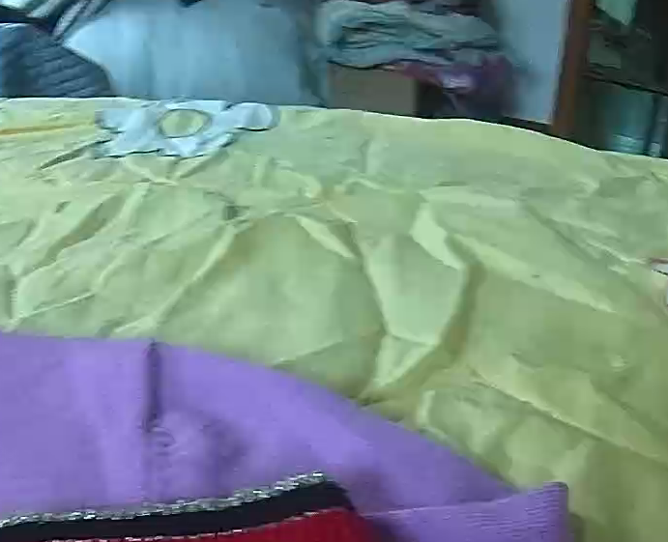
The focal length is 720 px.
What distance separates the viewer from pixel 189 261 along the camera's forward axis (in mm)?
261

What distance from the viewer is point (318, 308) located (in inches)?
9.27

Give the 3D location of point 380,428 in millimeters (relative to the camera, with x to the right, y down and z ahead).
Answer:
(12, 39, 176)

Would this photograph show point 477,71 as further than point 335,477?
Yes

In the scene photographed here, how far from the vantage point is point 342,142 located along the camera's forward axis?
37.2 centimetres

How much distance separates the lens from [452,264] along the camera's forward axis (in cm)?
26.1

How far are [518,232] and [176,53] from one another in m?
1.472

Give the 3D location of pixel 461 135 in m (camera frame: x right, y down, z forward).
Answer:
(0.069, -0.075, 0.385)

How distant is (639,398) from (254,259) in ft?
0.464

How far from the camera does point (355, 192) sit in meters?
0.316

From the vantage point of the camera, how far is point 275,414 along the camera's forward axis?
0.178 m

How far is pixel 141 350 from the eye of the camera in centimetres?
19.9

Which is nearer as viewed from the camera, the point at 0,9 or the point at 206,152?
the point at 206,152

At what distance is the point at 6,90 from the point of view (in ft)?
2.305

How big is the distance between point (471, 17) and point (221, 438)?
68.01 inches

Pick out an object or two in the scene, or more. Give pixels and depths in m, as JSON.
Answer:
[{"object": "garment", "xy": [107, 422], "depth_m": 0.176}, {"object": "carrot-and-flower bedspread", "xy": [475, 268], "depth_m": 0.259}]

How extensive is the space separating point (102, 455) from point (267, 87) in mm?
1555

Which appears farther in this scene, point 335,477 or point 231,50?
point 231,50
